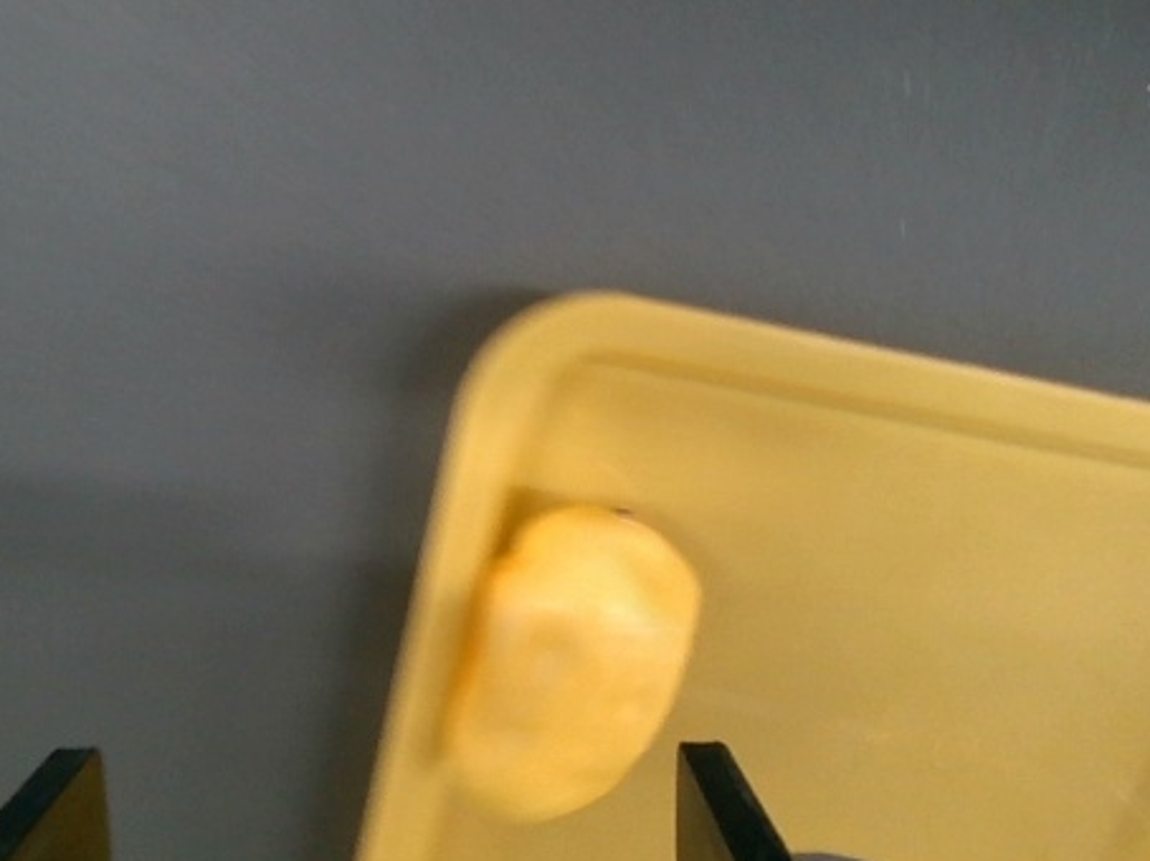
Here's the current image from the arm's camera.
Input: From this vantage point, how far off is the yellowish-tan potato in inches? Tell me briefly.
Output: Its depth is about 10.4 inches.
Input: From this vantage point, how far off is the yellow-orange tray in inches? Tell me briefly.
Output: Its depth is about 11.5 inches.
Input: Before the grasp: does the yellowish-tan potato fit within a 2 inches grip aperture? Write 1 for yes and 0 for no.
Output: 0
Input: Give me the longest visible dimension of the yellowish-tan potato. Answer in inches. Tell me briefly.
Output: It comes to about 3.7 inches.
